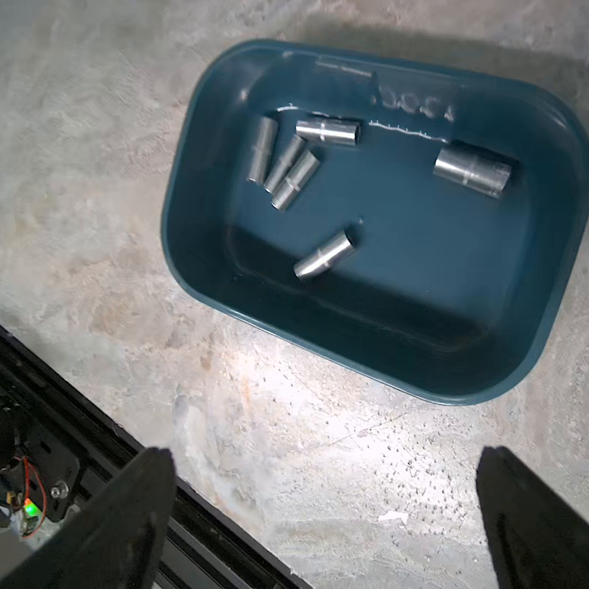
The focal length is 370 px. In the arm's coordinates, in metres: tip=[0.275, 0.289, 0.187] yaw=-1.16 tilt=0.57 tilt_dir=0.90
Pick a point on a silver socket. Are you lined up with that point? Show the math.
Silver socket: at (337, 247)
Spot straight below the gripper: (389, 347)
Offset right in the image ~ -0.037 m
Offset up in the image ~ 0.064 m
Image right, in the arm's axes = (cos(yaw), sin(yaw)) = (cos(-1.16), sin(-1.16)) = (0.399, -0.917)
Image up, in the arm's axes = (-sin(yaw), cos(yaw)) = (0.917, 0.399)
Move = offset right * image right + offset up * image up = -0.037 * (0.399, -0.917) + 0.064 * (0.917, 0.399) = (0.044, 0.059) m
Goal = tip + move = (0.275, 0.289) + (0.044, 0.059) = (0.319, 0.348) m
Length of the move = sqrt(0.044**2 + 0.059**2) = 0.074 m
Lined up (within 0.02 m)? 0.074 >= 0.02, so no
